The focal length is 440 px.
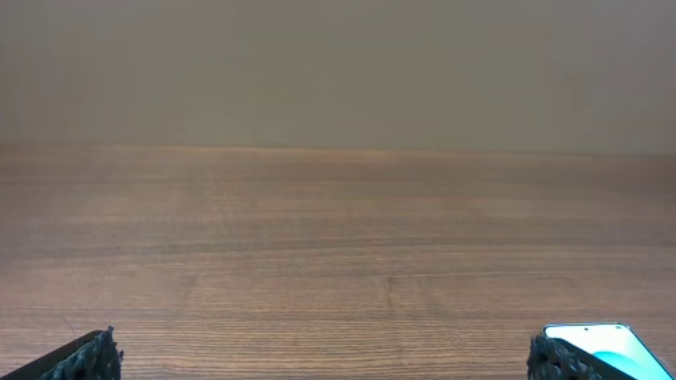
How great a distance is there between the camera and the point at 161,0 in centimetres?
53.1

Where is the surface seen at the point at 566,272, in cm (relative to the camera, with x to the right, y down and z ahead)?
(20.8, 7.5, 39.8)

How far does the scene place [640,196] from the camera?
54.3 centimetres

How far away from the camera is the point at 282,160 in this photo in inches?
23.07

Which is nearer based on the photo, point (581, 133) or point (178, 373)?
point (178, 373)

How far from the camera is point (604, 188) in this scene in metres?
0.557

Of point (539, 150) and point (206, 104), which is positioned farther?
point (539, 150)

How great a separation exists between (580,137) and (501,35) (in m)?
0.205

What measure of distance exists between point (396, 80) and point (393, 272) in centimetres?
30.4

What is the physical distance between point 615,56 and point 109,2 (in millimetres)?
654

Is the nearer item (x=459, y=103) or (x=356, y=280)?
(x=356, y=280)

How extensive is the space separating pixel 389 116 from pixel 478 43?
14.8cm

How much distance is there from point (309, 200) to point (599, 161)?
0.439 m

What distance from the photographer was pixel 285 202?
486 mm

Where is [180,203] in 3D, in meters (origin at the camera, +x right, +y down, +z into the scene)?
(-0.171, 0.015, 0.474)

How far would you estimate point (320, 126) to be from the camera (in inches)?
24.37

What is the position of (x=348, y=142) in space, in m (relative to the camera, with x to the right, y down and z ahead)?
(0.015, -0.068, 0.634)

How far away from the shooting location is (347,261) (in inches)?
15.65

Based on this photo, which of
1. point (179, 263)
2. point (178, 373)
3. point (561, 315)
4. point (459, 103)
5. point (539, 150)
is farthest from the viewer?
point (539, 150)

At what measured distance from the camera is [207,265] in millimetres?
381

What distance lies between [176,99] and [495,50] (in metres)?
0.427

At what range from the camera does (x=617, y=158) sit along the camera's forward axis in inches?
25.46

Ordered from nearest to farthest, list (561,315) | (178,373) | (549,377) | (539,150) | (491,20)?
(549,377)
(178,373)
(561,315)
(491,20)
(539,150)
